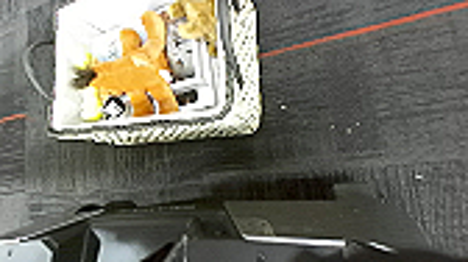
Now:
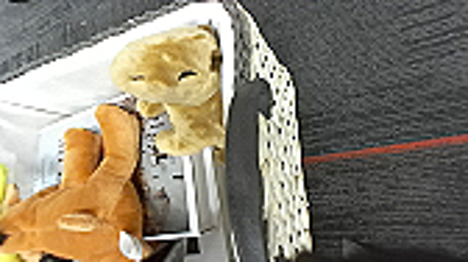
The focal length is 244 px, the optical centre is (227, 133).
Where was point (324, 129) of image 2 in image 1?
[271, 36]
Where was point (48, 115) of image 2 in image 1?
[95, 31]
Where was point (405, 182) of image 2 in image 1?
[309, 60]
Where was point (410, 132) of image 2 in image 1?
[313, 33]
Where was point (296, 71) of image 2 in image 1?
[257, 3]
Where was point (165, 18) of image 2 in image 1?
out of view
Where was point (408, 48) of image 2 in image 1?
out of view
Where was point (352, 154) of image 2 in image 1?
[284, 48]
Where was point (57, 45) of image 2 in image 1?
out of view
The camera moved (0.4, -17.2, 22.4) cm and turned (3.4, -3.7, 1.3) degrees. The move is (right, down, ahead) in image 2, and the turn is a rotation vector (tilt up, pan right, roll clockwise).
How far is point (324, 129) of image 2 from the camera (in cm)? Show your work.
In image 1: (271, 36)
Lens distortion: small
Corrected for the turn = (271, 36) rotated by (-3.4, 3.7, -1.3) degrees = (284, 50)
Parallax in y = 50 - 129 = -79 px
Pixels from centre = 50 - 133 = -83 px
Depth = (focal length · move down - pixels from centre · move ahead) / parallax = (244 · (-17.2) - (-83) · 22.4) / (-79) = (-4196.8 - (-1859.2)) / (-79) = -2337.6 / (-79) = 29.6 cm
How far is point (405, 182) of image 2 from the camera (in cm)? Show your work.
In image 1: (309, 60)
Lens distortion: small
Corrected for the turn = (309, 60) rotated by (-3.4, 3.7, -1.3) degrees = (324, 72)
Parallax in y = 72 - 182 = -110 px
Pixels from centre = 72 - 133 = -61 px
Depth = (focal length · move down - pixels from centre · move ahead) / parallax = (244 · (-17.2) - (-61) · 22.4) / (-110) = (-4196.8 - (-1366.4)) / (-110) = -2830.4 / (-110) = 25.7 cm
